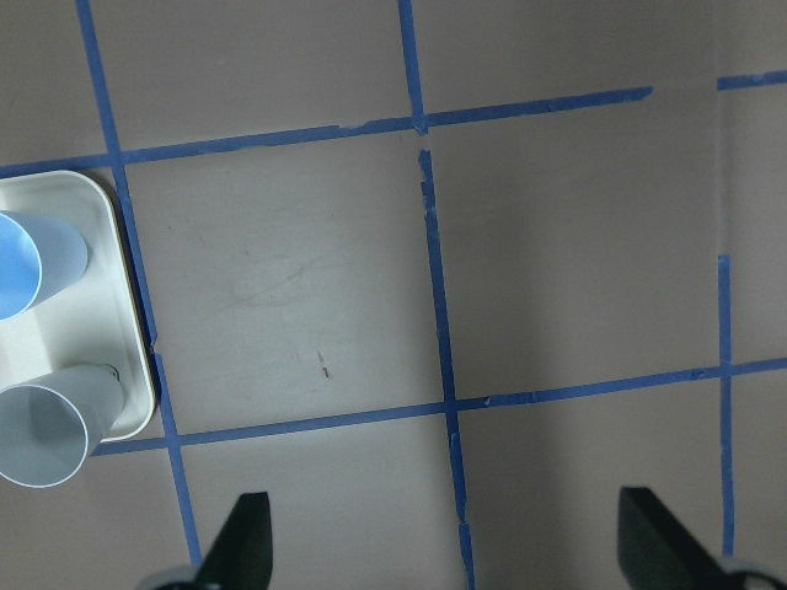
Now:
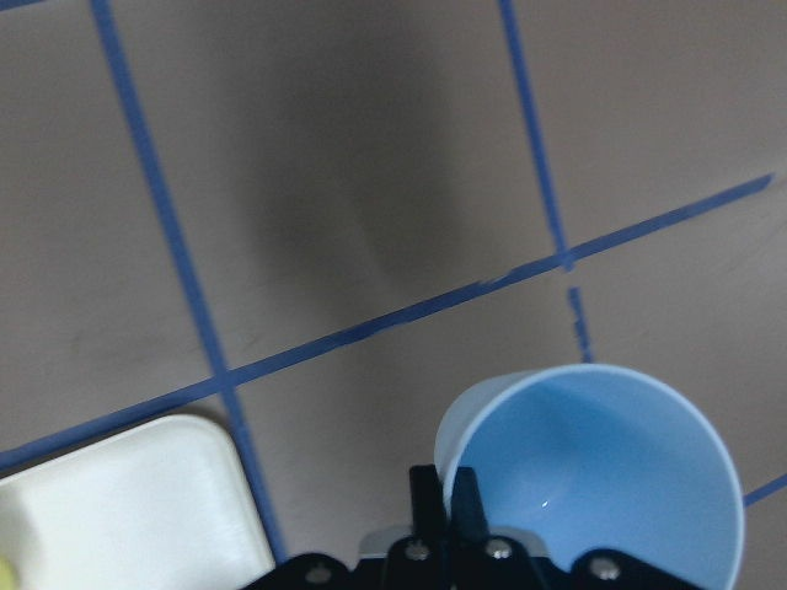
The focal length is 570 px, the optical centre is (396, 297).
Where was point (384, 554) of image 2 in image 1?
on the gripper
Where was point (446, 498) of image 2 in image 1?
on the gripper
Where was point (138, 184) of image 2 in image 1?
out of view
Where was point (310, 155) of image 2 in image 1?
out of view
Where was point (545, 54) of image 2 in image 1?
out of view
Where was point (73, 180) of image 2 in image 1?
out of view
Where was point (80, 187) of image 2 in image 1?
out of view
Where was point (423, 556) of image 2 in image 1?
on the gripper
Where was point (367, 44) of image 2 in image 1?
out of view
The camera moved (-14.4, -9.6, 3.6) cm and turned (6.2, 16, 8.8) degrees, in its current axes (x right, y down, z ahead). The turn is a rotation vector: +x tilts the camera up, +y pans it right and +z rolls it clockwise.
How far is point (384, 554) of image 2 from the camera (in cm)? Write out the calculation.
Same point in image 1: it moves with the camera, so can't triangulate
Estimated depth ≈ 11.7 cm
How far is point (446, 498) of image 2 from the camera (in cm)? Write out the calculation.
Same point in image 1: it moves with the camera, so can't triangulate
Estimated depth ≈ 13.7 cm
